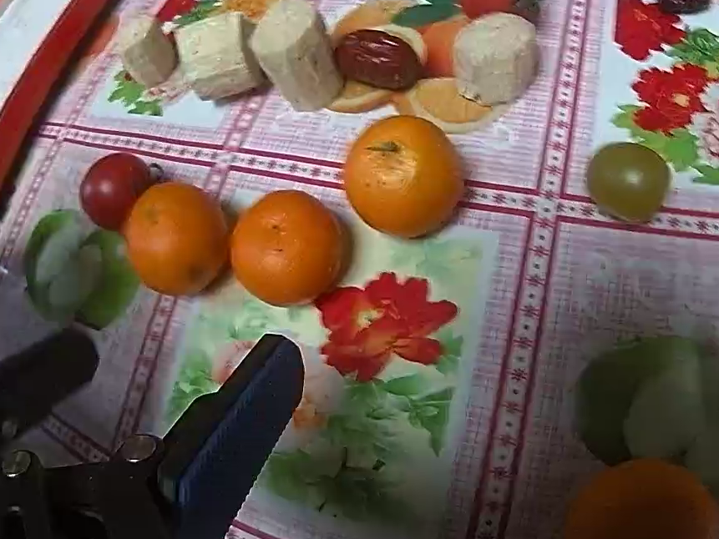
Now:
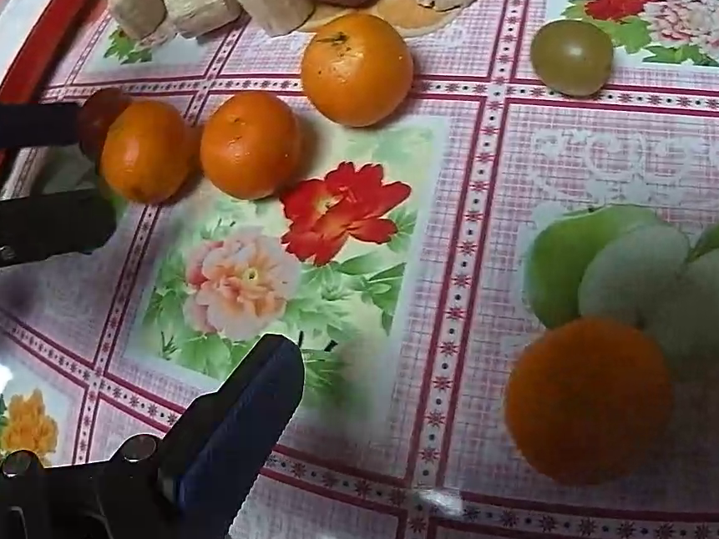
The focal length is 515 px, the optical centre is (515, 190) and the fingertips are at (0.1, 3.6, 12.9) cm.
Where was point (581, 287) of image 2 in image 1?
[627, 420]
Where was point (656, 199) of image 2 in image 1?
[700, 331]
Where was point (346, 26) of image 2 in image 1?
[398, 134]
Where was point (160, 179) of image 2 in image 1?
[192, 278]
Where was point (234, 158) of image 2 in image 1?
[274, 270]
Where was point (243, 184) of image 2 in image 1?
[282, 295]
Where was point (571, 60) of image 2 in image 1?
[629, 188]
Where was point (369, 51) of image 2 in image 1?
[422, 166]
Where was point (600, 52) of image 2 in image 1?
[656, 180]
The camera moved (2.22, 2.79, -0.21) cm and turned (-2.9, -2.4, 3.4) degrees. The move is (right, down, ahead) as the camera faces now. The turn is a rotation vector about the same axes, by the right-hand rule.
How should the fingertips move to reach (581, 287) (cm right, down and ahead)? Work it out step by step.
Same point in image 1: (627, 420)
Lens distortion: too large to triangulate
Estimated depth ≈ 13.1 cm
Right of the camera = (x − centre x) × depth ÷ focal length = (581 − 515) × 13.1 ÷ 515 = 1.7 cm
Down from the camera = (y − centre y) × depth ÷ focal length = (287 − 190) × 13.1 ÷ 515 = 2.5 cm
Offset = (right, down, depth) − fingertips = (1.7, 2.5, 13.1) − (0.1, 3.6, 12.9) = (1.6, -1.1, 0.2) cm
Between the fingers? maybe
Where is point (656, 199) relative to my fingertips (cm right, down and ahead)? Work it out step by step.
Same point in image 1: (700, 331)
Lens distortion: too large to triangulate
Estimated depth ≈ 14.0 cm
Right of the camera ≈ 4.0 cm
Down from the camera ≈ 0.3 cm
Offset = (right, down, depth) − fingertips = (4.0, 0.3, 14.0) − (0.1, 3.6, 12.9) = (3.9, -3.3, 1.1) cm
Between the fingers? no
